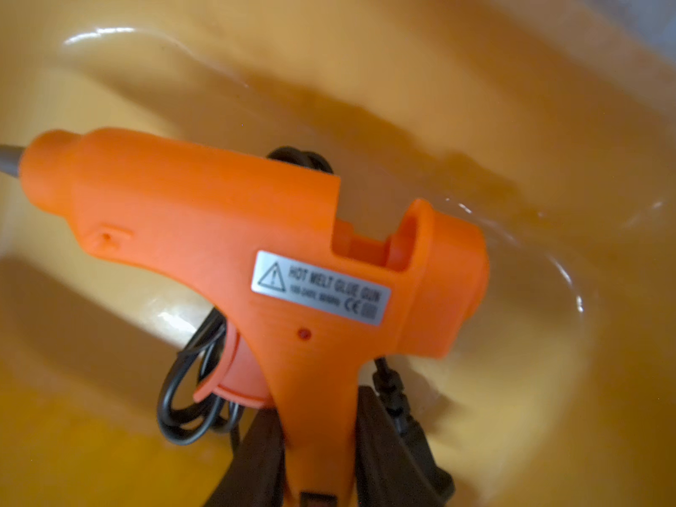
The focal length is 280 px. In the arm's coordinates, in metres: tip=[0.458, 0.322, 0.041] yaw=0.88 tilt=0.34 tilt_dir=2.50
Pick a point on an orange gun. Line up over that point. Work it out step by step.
Orange gun: at (215, 229)
Going straight down, the gripper lands at: (317, 412)
Offset right in the image: about -0.021 m
Offset up in the image: about 0.059 m
Image right, in the arm's axes = (cos(yaw), sin(yaw)) = (cos(0.88), sin(0.88)) = (0.637, 0.771)
Image up, in the arm's axes = (-sin(yaw), cos(yaw)) = (-0.771, 0.637)
Move = offset right * image right + offset up * image up = -0.021 * (0.637, 0.771) + 0.059 * (-0.771, 0.637) = (-0.059, 0.021) m
New position = tip + move = (0.458, 0.322) + (-0.059, 0.021) = (0.399, 0.343) m
Length of the move = sqrt((-0.059)^2 + 0.021^2) = 0.063 m
Lined up to begin with (within 0.02 m)? 0.063 >= 0.02, so no
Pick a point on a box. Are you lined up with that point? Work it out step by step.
Box: at (40, 396)
Going straight down, the gripper lands at: (317, 412)
Offset right in the image: about -0.106 m
Offset up in the image: about -0.003 m
Image right, in the arm's axes = (cos(yaw), sin(yaw)) = (cos(0.88), sin(0.88)) = (0.637, 0.771)
Image up, in the arm's axes = (-sin(yaw), cos(yaw)) = (-0.771, 0.637)
Move = offset right * image right + offset up * image up = -0.106 * (0.637, 0.771) + (-0.003) * (-0.771, 0.637) = (-0.065, -0.084) m
New position = tip + move = (0.458, 0.322) + (-0.065, -0.084) = (0.393, 0.238) m
Length of the move = sqrt((-0.065)^2 + (-0.084)^2) = 0.106 m
Lined up (within 0.02 m)? 0.106 >= 0.02, so no
